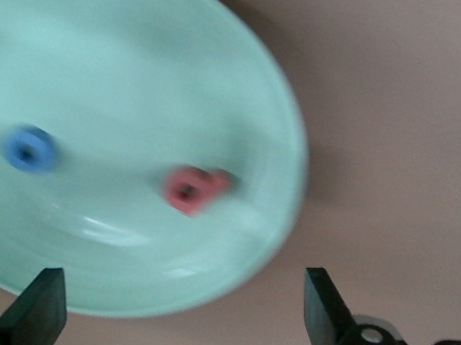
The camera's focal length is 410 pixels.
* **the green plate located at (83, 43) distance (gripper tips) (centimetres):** 11.1
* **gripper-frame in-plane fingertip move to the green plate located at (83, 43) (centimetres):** left 4.8, then up 9.6
